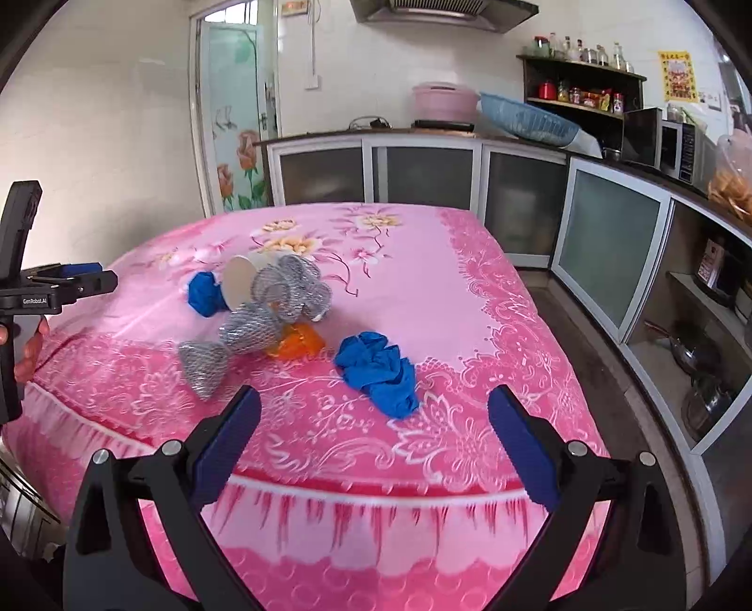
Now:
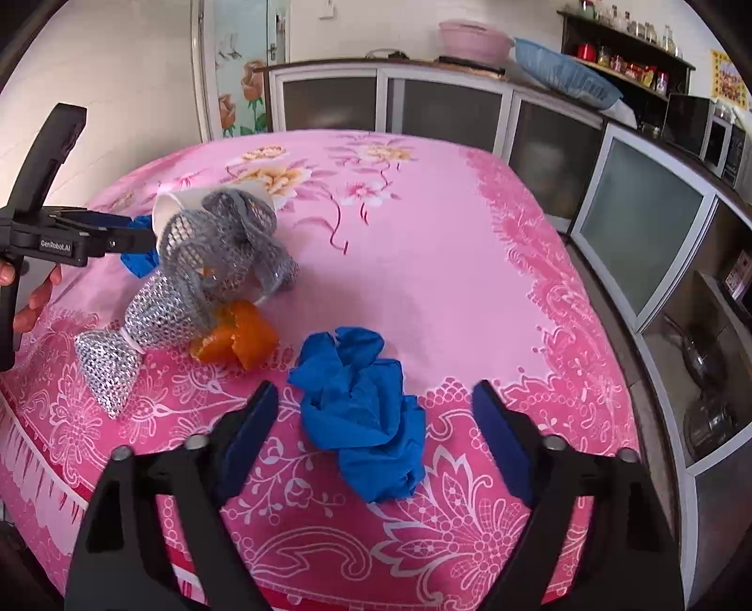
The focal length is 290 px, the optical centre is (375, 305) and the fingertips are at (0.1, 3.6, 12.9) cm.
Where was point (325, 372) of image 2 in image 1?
[357, 353]
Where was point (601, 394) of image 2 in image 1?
[539, 361]
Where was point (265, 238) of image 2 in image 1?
[316, 284]
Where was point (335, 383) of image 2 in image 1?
[363, 357]
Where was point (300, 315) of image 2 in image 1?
[334, 332]
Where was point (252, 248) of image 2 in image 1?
[306, 291]
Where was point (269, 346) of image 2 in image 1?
[319, 348]
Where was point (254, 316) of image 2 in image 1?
[310, 330]
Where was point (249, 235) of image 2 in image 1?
[307, 282]
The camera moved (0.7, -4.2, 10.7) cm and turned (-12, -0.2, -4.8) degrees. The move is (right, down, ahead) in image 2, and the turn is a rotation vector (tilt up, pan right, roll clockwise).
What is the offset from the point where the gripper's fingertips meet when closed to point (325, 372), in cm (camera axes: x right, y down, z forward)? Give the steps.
In image 1: (357, 353)
Lens distortion: small
With the camera's turn undone = (357, 353) rotated by (12, 0.2, 4.8) degrees = (357, 290)
Disparity in y = 290 - 372 = -82 px
Pixels from centre = 290 - 305 = -15 px
Depth = (focal length × move down - pixels from centre × move ahead) / disparity = (290 × (-4.2) - (-15) × 10.7) / (-82) = (-1218 - (-160.5)) / (-82) = -1057.5 / (-82) = 12.9 cm
Right of the camera = (x - centre x) × depth / focal length = (325 - 375) × 12.9 / 290 = -2.2 cm
Down from the camera = (y - centre y) × depth / focal length = (372 - 305) × 12.9 / 290 = 3.0 cm
From the fingertips = (right, down, depth) - fingertips = (-2.2, 3.0, 12.9) - (0.1, 3.6, 12.9) = (-2.3, -0.6, 0.0) cm
Is that point where the fingertips would close? maybe
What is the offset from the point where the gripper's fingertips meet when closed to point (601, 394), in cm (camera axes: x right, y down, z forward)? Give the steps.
In image 1: (539, 361)
Lens distortion: too large to triangulate
Depth ≈ 13.7 cm
Right of the camera ≈ 14.5 cm
Down from the camera ≈ 5.7 cm
From the fingertips = (right, down, depth) - fingertips = (14.5, 5.7, 13.7) - (0.1, 3.6, 12.9) = (14.4, 2.1, 0.8) cm
Is that point where the fingertips would close? no
